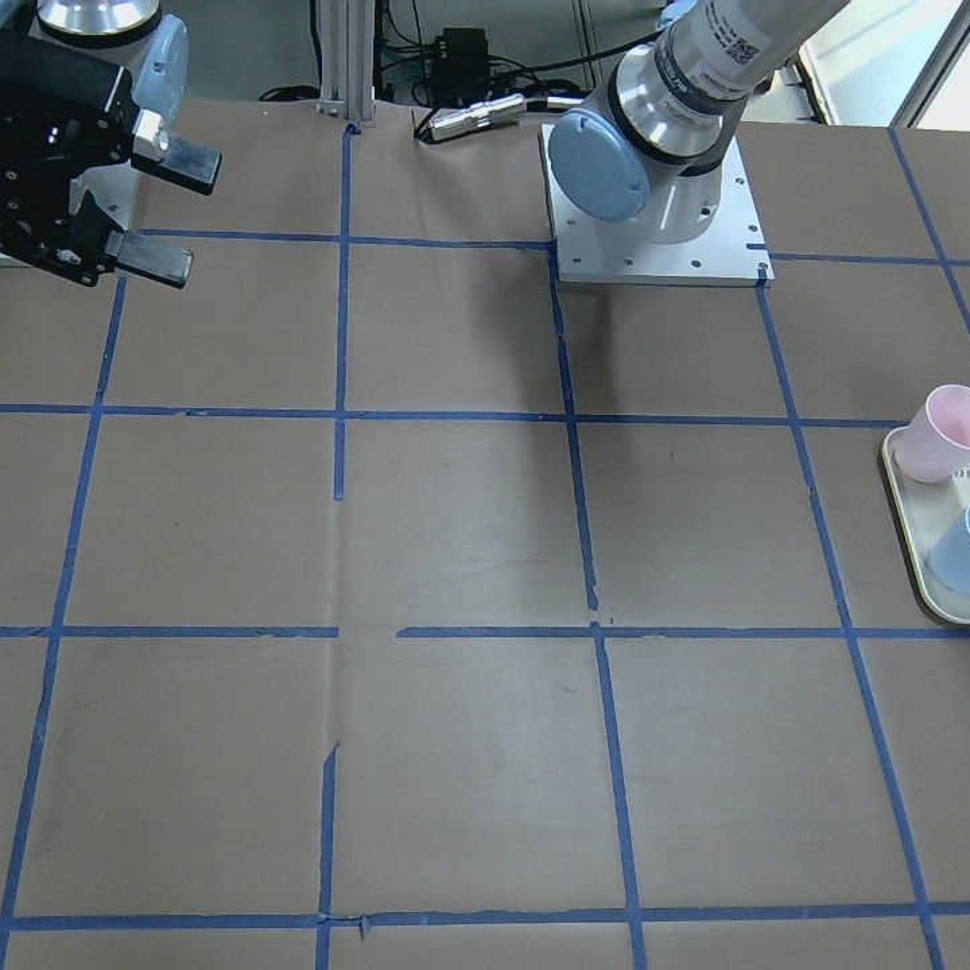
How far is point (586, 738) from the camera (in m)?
0.813
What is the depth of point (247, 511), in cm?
91.0
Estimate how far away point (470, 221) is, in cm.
110.6
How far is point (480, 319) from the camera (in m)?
1.043
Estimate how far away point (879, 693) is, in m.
0.844
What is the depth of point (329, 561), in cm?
88.7
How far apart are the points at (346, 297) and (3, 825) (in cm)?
61.9
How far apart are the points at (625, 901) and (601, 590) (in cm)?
27.1
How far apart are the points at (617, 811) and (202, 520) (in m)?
0.459
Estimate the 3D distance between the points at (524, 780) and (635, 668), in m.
0.146
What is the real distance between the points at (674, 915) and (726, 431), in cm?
48.1
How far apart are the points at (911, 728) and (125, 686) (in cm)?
69.6
